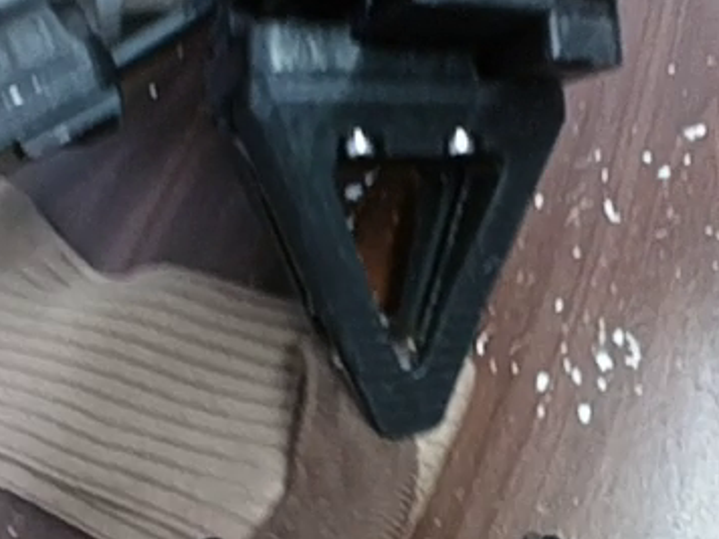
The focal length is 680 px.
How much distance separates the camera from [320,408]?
16.0cm

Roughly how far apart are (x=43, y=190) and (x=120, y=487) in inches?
4.41

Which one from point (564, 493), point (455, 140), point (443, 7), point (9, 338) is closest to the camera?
point (443, 7)

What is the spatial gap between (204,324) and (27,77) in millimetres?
86

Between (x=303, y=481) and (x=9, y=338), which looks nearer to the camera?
(x=303, y=481)

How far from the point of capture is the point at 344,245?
0.127 metres

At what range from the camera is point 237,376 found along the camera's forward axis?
0.168m

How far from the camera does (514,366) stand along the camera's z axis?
0.549ft

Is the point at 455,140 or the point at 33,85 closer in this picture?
the point at 33,85

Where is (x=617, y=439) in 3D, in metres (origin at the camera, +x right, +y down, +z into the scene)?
(0.062, 0.042, 0.154)

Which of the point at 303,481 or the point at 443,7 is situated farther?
the point at 303,481

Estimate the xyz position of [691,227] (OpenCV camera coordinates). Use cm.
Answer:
(9.6, -1.1, 18.1)

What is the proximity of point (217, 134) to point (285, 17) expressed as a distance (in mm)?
107

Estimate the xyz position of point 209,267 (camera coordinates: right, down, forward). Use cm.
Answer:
(-4.3, 0.0, 19.2)

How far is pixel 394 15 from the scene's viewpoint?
106 millimetres

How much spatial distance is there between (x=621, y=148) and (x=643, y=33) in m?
0.060

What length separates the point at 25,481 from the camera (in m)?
0.161

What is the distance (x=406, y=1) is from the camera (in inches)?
4.02

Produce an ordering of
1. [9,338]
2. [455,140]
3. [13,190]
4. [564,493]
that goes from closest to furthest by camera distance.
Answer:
1. [455,140]
2. [564,493]
3. [9,338]
4. [13,190]

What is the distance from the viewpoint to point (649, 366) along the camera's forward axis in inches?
6.37

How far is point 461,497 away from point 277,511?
0.140ft

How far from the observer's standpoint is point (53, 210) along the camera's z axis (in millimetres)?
211

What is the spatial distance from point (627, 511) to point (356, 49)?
118mm
